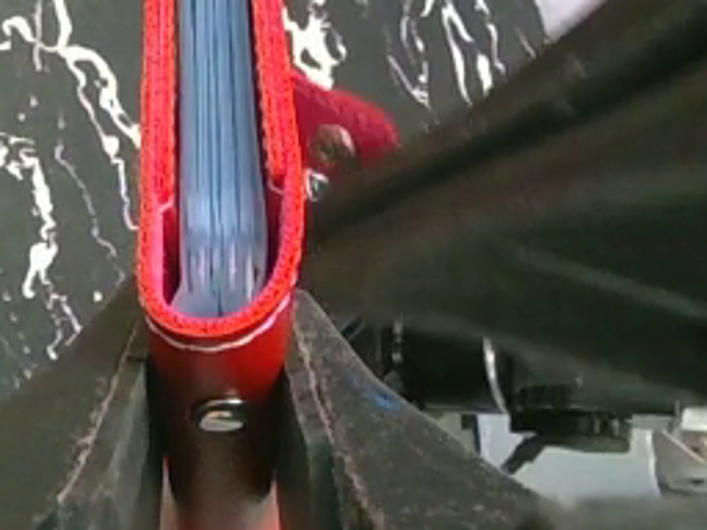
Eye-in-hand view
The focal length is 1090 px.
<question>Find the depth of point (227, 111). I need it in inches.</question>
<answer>4.7</answer>
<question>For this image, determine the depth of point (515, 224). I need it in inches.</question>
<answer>6.8</answer>
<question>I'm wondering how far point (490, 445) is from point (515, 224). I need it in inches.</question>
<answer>17.3</answer>
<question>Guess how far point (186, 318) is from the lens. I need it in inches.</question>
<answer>4.0</answer>
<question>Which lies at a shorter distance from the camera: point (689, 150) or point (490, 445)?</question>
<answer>point (689, 150)</answer>
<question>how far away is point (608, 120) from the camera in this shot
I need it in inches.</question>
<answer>6.6</answer>
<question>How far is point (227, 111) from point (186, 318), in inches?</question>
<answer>1.1</answer>
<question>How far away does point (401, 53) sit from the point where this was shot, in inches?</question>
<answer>23.2</answer>
